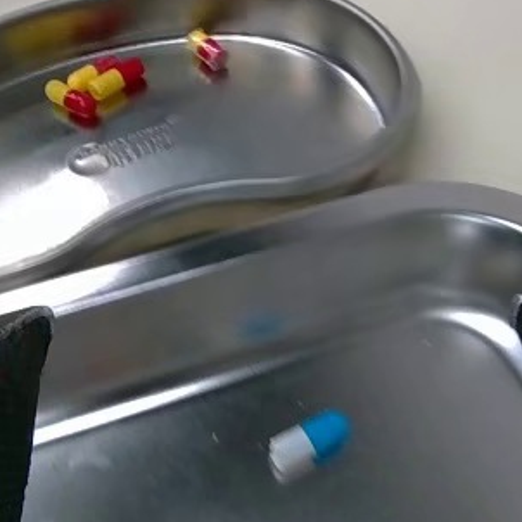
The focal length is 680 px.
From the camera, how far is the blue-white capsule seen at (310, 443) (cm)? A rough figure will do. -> About 16cm
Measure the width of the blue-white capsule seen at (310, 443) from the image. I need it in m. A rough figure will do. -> About 0.01m
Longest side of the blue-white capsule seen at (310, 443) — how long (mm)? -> About 21mm
